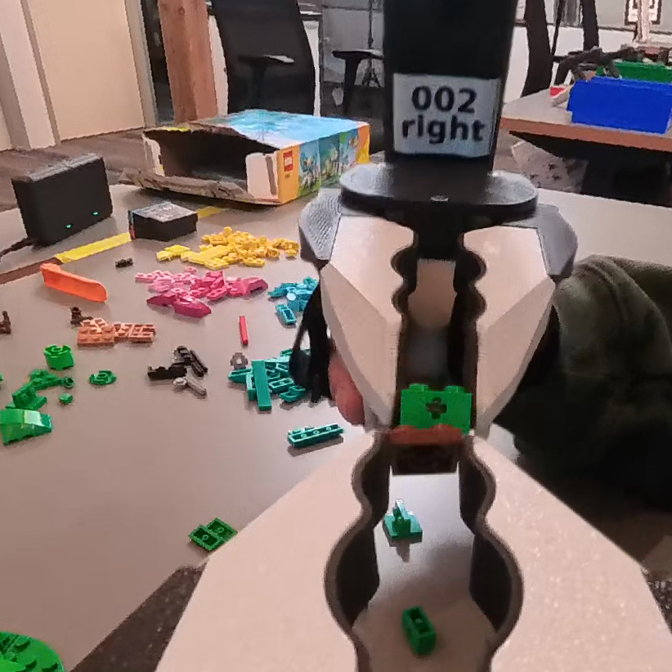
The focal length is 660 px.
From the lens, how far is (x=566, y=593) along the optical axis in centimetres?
8.1

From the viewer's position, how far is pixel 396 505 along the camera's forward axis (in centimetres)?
30.5

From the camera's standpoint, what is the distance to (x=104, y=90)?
17.913ft

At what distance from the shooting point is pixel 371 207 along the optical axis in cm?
24.9

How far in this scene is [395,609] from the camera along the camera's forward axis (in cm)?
25.5

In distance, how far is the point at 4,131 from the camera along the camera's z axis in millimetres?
4847

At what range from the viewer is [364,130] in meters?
1.046

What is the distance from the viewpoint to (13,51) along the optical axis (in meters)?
4.708
